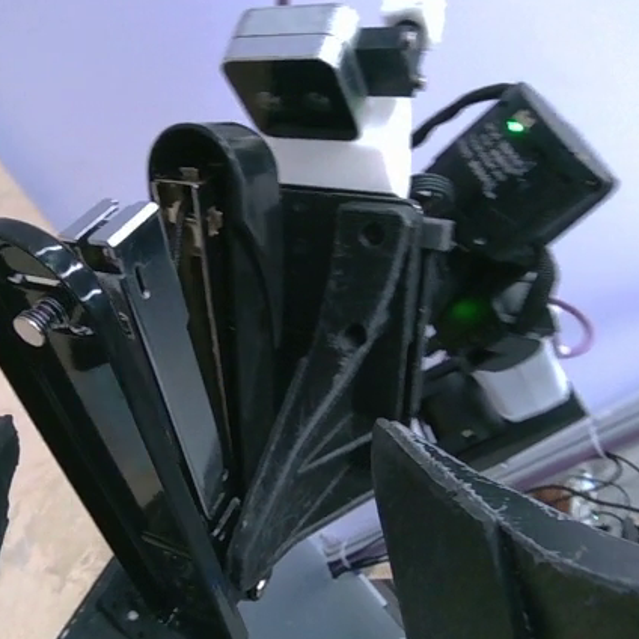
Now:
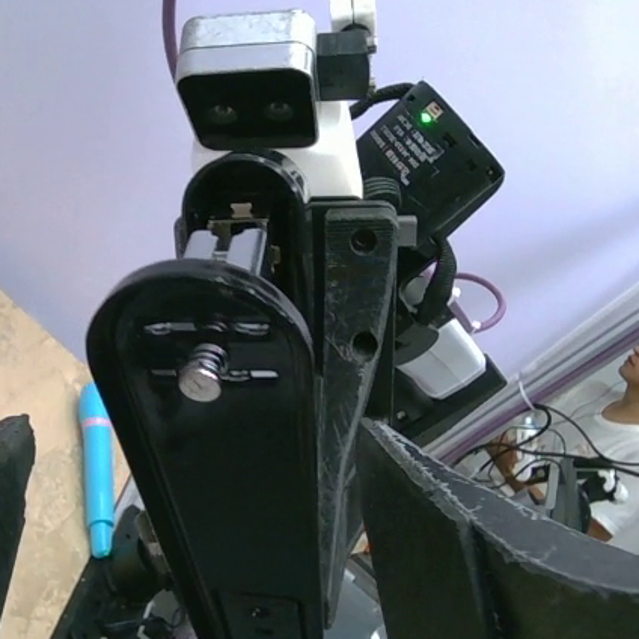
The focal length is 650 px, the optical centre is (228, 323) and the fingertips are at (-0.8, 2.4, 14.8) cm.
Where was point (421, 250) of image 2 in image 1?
[512, 259]
